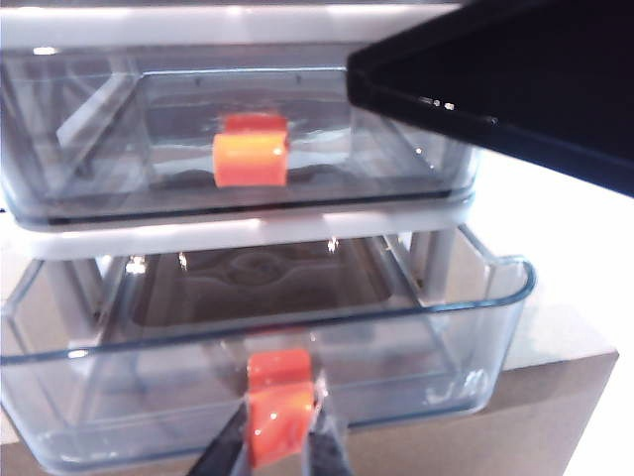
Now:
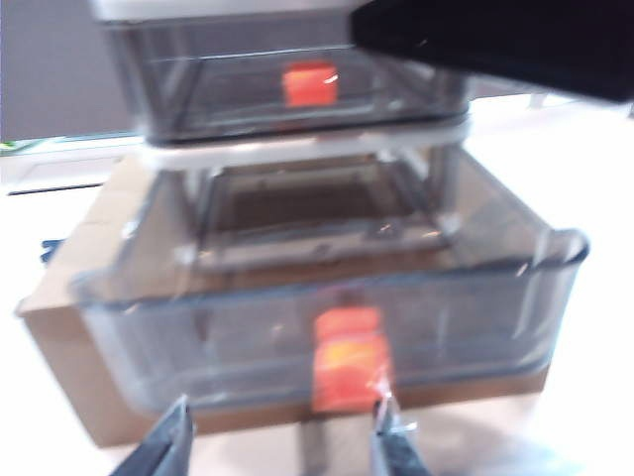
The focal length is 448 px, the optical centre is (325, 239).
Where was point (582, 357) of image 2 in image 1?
[596, 430]
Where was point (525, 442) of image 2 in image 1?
out of view
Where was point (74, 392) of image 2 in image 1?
out of view
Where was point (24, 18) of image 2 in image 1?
out of view
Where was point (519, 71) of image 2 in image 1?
moved
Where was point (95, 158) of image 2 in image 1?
hidden
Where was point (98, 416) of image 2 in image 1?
out of view
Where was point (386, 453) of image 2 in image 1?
on the gripper
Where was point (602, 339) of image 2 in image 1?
[614, 405]
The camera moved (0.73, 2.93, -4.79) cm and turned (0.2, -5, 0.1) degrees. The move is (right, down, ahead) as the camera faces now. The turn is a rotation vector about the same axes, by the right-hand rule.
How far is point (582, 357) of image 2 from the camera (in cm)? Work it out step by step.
Match in image 1: (596, 430)
Lens distortion: small
Without the rotation = (596, 430) rotated by (-0.2, 5, -0.1) degrees = (653, 443)
Disparity in y = 443 − 357 = 86 px
Pixels from centre = 443 − 239 = 204 px
Depth = (focal length × move down − pixels from centre × move ahead) / disparity = (448 × 2.93 − 204 × (-4.79)) / 86 = (1312.64 − (-977.16)) / 86 = 2289.8 / 86 = 26.6 cm
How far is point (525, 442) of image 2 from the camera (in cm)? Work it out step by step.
Match in image 1: out of view, so can't triangulate
Depth ≈ 22.2 cm
